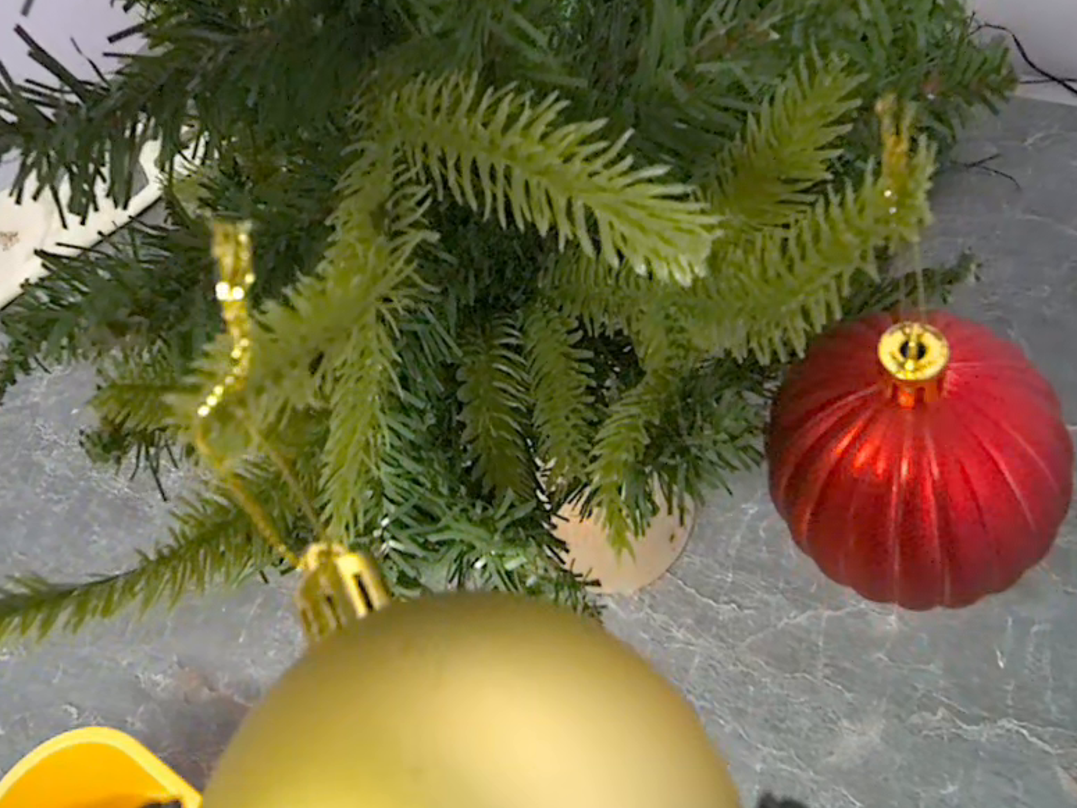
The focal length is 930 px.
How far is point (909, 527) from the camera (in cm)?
17.1
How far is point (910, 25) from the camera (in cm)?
18.5
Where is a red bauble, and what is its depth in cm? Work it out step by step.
Pixel: (924, 452)
Edge pixels: (920, 316), (920, 608)
Apparent size = 608 − 316 = 292 px
True size ≈ 5.3 cm
Depth = focal length × true size ÷ apparent size = 930 × 5.3 ÷ 292 = 16.9 cm
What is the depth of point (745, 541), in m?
0.408
